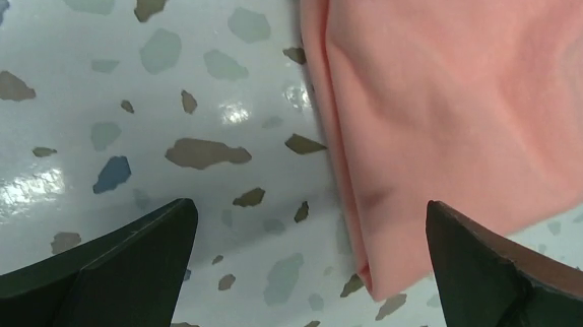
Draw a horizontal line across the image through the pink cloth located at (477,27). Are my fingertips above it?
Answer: No.
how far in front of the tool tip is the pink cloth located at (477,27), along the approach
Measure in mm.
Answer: Around 63 millimeters to go.
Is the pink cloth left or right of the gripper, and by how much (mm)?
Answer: That's 69 millimeters to the right.
